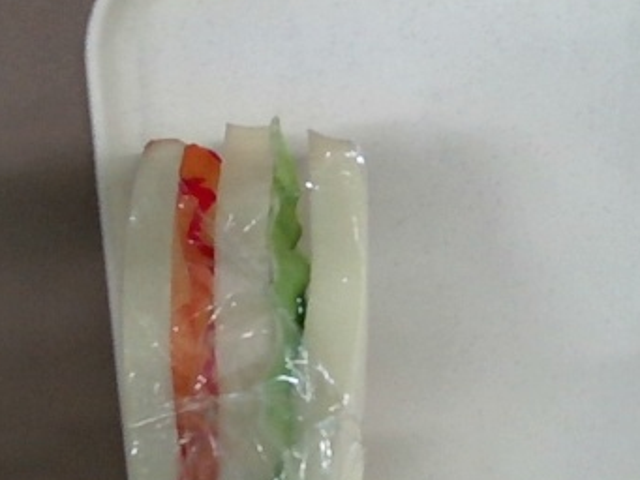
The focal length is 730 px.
1. How far from the camera would you say pixel column 267, row 445 is? Tell me briefly.
Maybe 127 millimeters.
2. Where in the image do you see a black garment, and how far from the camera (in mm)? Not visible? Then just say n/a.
n/a
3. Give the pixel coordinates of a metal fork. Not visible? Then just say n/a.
n/a
